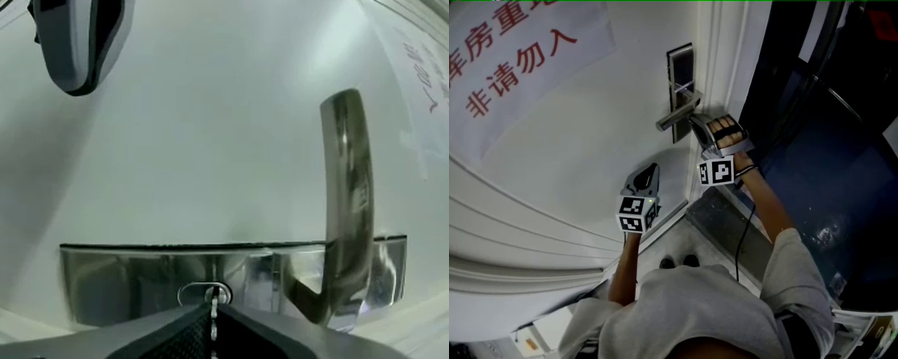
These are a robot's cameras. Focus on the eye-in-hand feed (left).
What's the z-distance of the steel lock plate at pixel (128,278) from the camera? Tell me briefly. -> Measured from the camera, the steel lock plate at pixel (128,278) is 4.8 in away.
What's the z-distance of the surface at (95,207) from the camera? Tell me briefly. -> The range from the camera to the surface at (95,207) is 5.6 in.
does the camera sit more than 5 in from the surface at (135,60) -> yes
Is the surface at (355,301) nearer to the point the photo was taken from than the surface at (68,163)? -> yes
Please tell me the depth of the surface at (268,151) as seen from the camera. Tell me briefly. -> The surface at (268,151) appears at a camera distance of 6.4 in.
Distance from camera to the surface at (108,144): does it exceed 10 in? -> no
